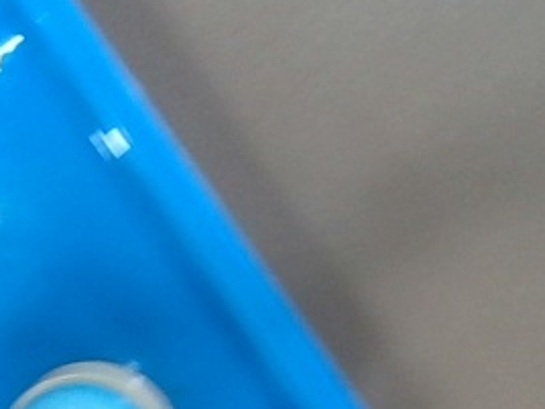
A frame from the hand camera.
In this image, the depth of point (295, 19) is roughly 27.1 cm.
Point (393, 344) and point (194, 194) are 9.4 cm apart.
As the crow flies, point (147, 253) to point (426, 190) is 10.1 cm.
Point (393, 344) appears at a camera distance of 28.4 cm.
